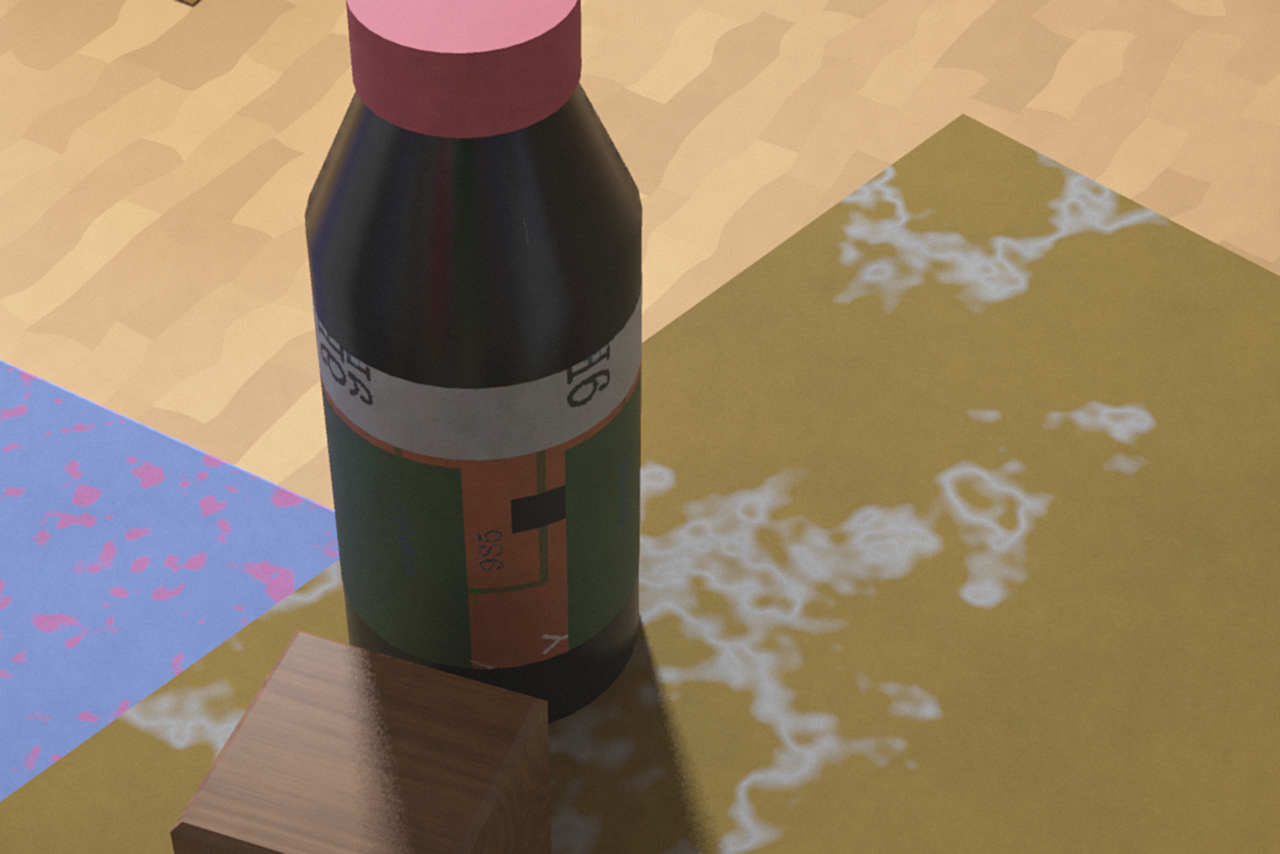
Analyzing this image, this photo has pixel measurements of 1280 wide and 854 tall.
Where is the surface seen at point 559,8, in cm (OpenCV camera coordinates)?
(-1.0, -5.3, 32.4)

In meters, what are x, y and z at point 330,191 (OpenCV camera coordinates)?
(-0.041, -0.031, 0.342)

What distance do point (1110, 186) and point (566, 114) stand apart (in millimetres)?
1710

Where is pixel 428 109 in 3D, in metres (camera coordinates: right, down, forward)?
(-0.027, -0.040, 0.323)

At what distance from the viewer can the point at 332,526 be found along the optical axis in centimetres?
42.5

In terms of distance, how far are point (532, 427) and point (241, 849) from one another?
0.068 meters

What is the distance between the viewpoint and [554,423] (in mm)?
352

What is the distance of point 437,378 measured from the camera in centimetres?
34.3

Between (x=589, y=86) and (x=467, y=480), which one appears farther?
(x=589, y=86)

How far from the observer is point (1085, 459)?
0.437m

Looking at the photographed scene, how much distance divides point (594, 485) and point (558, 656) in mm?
33

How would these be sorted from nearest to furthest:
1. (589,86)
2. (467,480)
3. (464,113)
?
(464,113)
(467,480)
(589,86)

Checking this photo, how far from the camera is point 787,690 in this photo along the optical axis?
400 mm

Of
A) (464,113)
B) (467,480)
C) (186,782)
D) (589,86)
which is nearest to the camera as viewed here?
(464,113)

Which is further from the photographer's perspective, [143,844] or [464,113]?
[143,844]

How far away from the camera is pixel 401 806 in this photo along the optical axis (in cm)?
33.5

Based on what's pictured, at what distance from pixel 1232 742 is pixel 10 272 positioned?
162.7 cm

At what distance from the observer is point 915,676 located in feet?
1.318

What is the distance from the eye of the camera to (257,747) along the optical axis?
13.47 inches

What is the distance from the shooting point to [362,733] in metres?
0.344

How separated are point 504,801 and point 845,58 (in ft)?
5.974

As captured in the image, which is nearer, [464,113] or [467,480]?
[464,113]

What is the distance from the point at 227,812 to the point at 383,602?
2.14 inches
